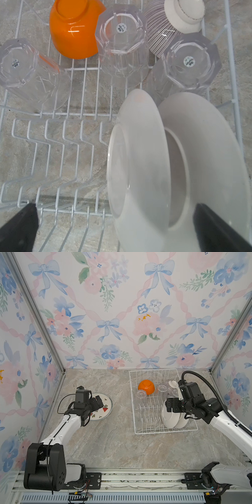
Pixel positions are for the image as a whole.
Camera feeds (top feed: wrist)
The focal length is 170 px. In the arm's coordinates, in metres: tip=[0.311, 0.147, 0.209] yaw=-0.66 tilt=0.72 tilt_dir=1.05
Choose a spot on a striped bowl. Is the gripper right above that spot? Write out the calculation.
Striped bowl: at (174, 19)
Spot straight below the gripper: (128, 178)
Error right in the image ≈ 0.075 m
Error up in the image ≈ 0.214 m
Image right, in the arm's axes = (cos(yaw), sin(yaw)) = (cos(-0.66), sin(-0.66)) = (0.790, -0.613)
Image up, in the arm's axes = (-sin(yaw), cos(yaw)) = (0.613, 0.790)
Move = error right × image right + error up × image up = 0.075 × (0.790, -0.613) + 0.214 × (0.613, 0.790) = (0.190, 0.123) m
Goal = tip + move = (0.311, 0.147) + (0.190, 0.123) = (0.501, 0.270) m
Length of the move = √(0.190² + 0.123²) = 0.226 m
Lined up (within 0.02 m)? 0.226 ≥ 0.02, so no
